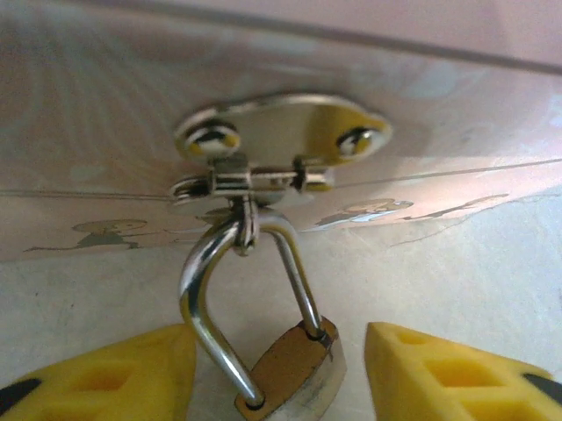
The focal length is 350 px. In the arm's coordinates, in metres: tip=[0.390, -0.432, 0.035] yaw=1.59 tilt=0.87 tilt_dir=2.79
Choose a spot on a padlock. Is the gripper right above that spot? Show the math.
Padlock: at (291, 368)
Going straight down, the gripper lands at: (278, 341)
Error right in the picture ≈ -0.002 m
Error up in the picture ≈ -0.006 m
Picture right, in the arm's axes = (cos(yaw), sin(yaw)) = (cos(1.59), sin(1.59)) = (-0.019, 1.000)
Picture up, in the arm's axes = (-sin(yaw), cos(yaw)) = (-1.000, -0.019)
Move = error right · picture right + error up · picture up = -0.002 · (-0.019, 1.000) + (-0.006) · (-1.000, -0.019) = (0.006, -0.002) m
New position = tip + move = (0.390, -0.432) + (0.006, -0.002) = (0.396, -0.434) m
Length of the move = √(0.006² + (-0.002)²) = 0.006 m
Lined up (within 0.02 m)? 0.006 < 0.02, so yes
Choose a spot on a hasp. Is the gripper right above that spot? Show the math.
Hasp: at (281, 146)
Going straight down, the gripper lands at: (278, 341)
Error right in the picture ≈ -0.025 m
Error up in the picture ≈ 0.022 m
Picture right, in the arm's axes = (cos(yaw), sin(yaw)) = (cos(1.59), sin(1.59)) = (-0.019, 1.000)
Picture up, in the arm's axes = (-sin(yaw), cos(yaw)) = (-1.000, -0.019)
Move = error right · picture right + error up · picture up = -0.025 · (-0.019, 1.000) + 0.022 · (-1.000, -0.019) = (-0.022, -0.025) m
New position = tip + move = (0.390, -0.432) + (-0.022, -0.025) = (0.368, -0.457) m
Length of the move = √((-0.022)² + (-0.025)²) = 0.033 m
Lined up (within 0.02 m)? 0.033 ≥ 0.02, so no
